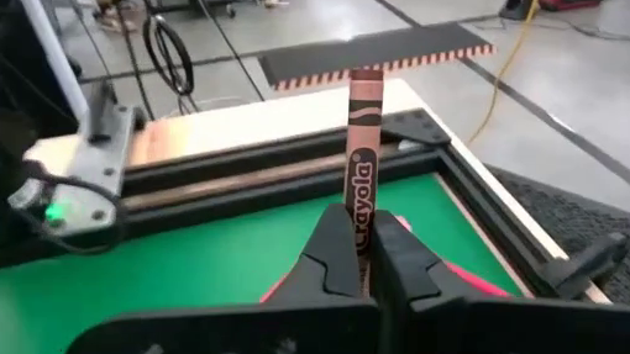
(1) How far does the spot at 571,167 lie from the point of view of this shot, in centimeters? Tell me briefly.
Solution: The estimated depth of the spot at 571,167 from the camera is 162.4 centimeters.
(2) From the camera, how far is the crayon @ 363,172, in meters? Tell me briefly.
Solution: The z-distance from the camera to the crayon @ 363,172 is 0.099 meters.
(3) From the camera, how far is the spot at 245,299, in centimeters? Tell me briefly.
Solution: The spot at 245,299 sits 28.3 centimeters from the camera.
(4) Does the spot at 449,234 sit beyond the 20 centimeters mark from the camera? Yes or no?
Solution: yes
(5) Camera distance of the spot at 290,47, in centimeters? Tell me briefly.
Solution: The camera is separated from the spot at 290,47 by 261.3 centimeters.
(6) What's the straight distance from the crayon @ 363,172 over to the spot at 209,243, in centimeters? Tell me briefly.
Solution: A straight line from the crayon @ 363,172 to the spot at 209,243 would be 24.8 centimeters long.
